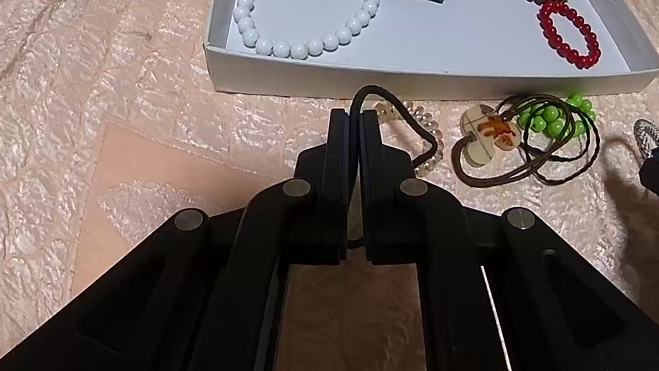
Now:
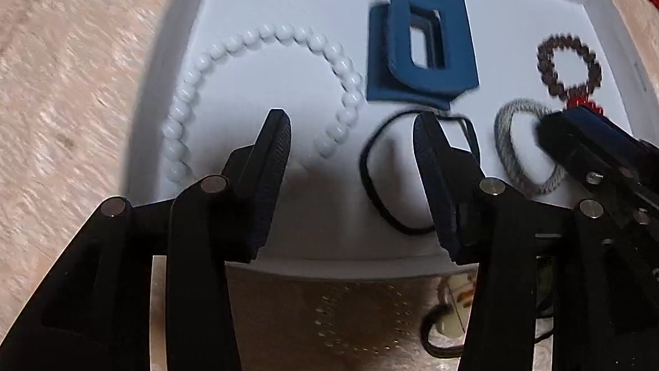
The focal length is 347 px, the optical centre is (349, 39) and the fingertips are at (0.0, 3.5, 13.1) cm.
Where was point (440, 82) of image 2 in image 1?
out of view
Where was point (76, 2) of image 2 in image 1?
out of view
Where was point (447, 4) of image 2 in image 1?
out of view
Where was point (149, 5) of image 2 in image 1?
out of view
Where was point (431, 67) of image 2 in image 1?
out of view
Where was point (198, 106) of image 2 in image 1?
[256, 1]
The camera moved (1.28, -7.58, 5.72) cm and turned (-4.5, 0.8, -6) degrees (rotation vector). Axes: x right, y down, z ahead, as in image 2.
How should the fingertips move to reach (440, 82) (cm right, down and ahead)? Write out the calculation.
Match in image 1: out of view, so can't triangulate
Estimated depth ≈ 15.8 cm
Right of the camera = (x - centre x) * depth / focal length = (440 - 349) * 15.8 / 347 = 4.1 cm
Down from the camera = (y - centre y) * depth / focal length = (82 - 39) * 15.8 / 347 = 2.0 cm
From the fingertips = (right, down, depth) - fingertips = (4.1, 2.0, 15.8) - (0.0, 3.5, 13.1) = (4.1, -1.5, 2.7) cm
If I closed now, would that point be between the fingertips? no
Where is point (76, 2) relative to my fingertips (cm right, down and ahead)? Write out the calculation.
Match in image 1: out of view, so can't triangulate
Estimated depth ≈ 14.9 cm
Right of the camera ≈ -15.3 cm
Down from the camera ≈ -2.1 cm
From the fingertips = (right, down, depth) - fingertips = (-15.3, -2.1, 14.9) - (0.0, 3.5, 13.1) = (-15.3, -5.6, 1.8) cm
If I closed now, would that point be between the fingertips? no
